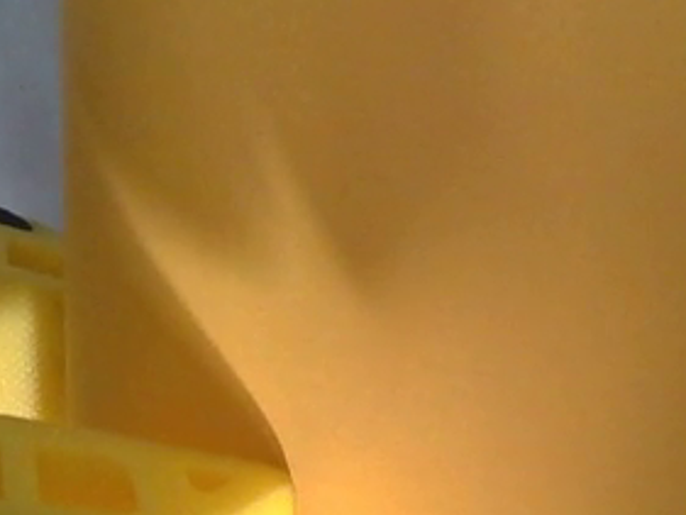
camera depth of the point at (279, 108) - 11.7 cm
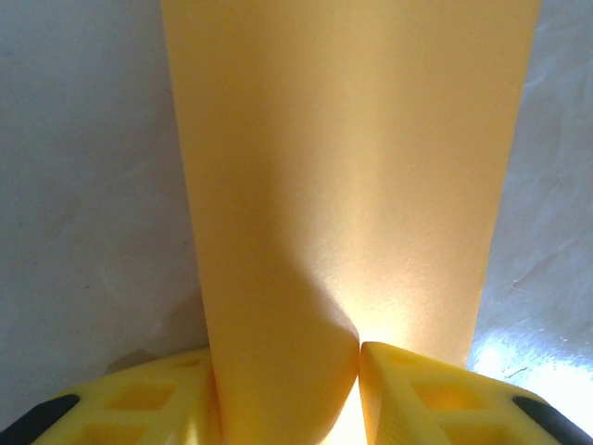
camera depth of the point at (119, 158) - 6.6 cm
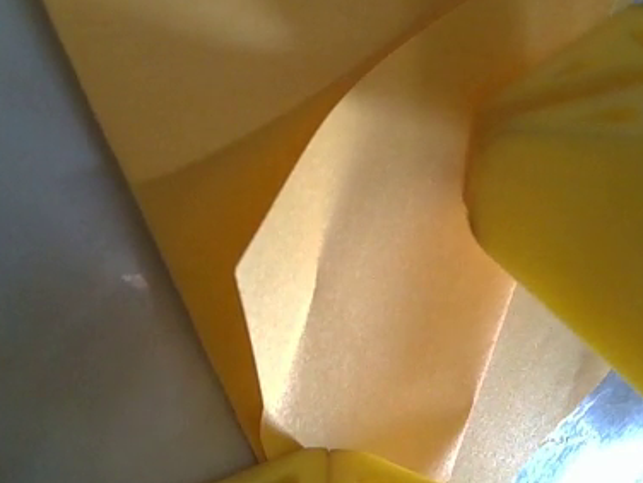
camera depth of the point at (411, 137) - 8.8 cm
